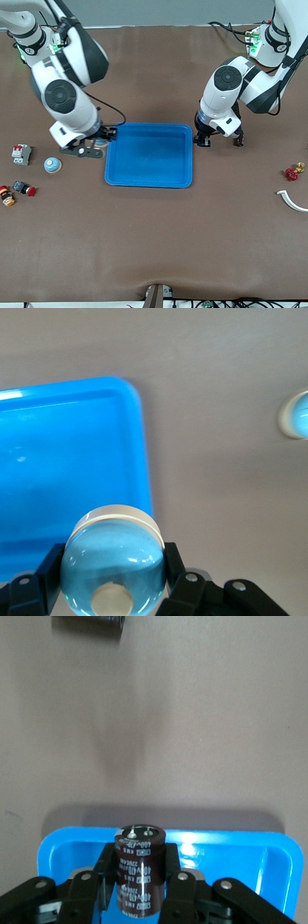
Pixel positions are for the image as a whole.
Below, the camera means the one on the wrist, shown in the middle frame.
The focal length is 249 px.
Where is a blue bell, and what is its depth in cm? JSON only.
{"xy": [113, 564], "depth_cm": 12.2}
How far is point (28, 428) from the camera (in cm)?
32.7
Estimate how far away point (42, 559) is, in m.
0.37
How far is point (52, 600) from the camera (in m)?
0.13
